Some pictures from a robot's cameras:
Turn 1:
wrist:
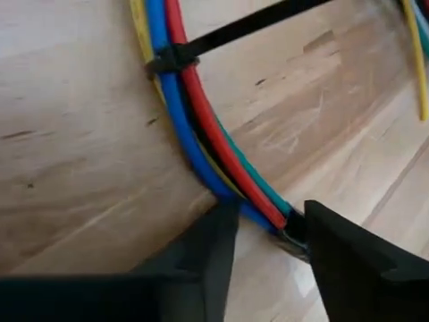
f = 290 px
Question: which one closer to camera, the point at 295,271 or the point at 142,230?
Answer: I'd say the point at 142,230.

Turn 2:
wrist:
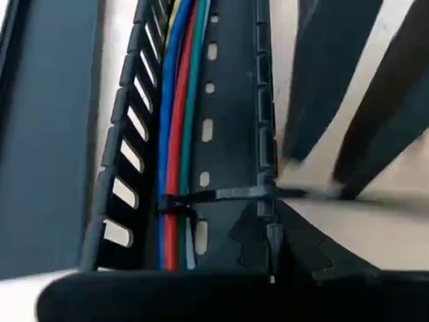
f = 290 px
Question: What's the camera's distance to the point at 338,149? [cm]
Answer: It's roughly 14.0 centimetres from the lens.

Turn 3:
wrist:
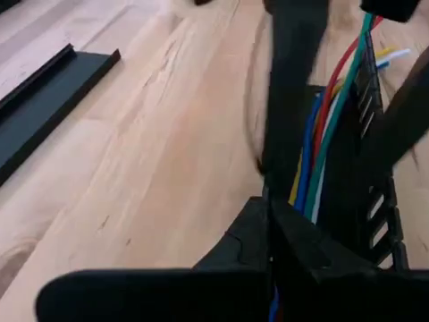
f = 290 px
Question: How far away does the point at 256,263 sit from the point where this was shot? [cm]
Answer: It's about 6.0 centimetres away.

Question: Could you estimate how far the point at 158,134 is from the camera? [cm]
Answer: I'd say 28.5 centimetres.

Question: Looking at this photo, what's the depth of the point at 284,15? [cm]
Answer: Its depth is about 8.6 centimetres.

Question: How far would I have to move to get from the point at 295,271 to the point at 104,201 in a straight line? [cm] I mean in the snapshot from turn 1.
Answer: They're about 7.9 centimetres apart.

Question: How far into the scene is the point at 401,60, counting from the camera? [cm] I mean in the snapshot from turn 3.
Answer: The depth is 33.1 centimetres.

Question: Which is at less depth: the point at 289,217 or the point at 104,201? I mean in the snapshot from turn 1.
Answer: The point at 104,201, by the look of it.

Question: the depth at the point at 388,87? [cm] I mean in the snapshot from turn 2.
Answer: Looks like 7.5 centimetres.

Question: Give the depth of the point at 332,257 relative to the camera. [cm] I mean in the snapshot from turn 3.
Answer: Roughly 6.1 centimetres from the viewpoint.

